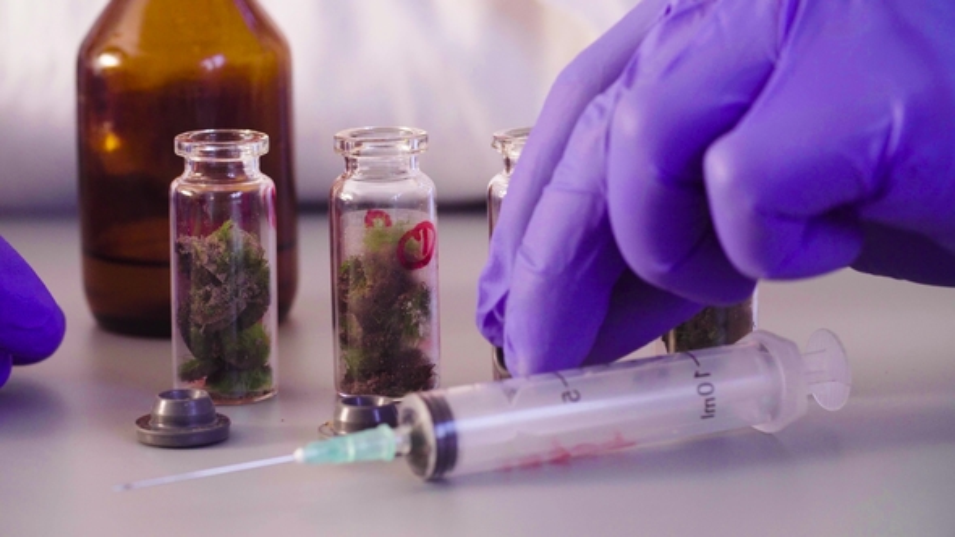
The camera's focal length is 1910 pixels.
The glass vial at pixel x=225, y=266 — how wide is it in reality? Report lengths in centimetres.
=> 2.2
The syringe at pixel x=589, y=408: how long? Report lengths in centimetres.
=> 14.2
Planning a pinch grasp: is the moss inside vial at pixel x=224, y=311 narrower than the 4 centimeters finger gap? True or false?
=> true
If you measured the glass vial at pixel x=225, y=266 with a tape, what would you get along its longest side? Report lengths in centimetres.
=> 5.9
